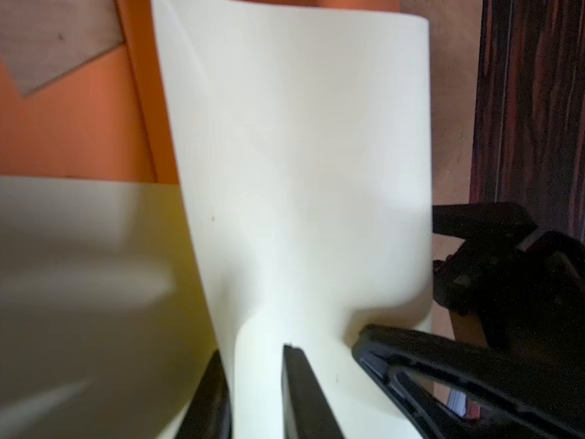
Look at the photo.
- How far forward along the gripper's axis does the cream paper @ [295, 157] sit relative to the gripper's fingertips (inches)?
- 1.2 inches.
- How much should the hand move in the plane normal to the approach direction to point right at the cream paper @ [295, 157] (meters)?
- Move 0.013 meters right and 0.047 meters up.
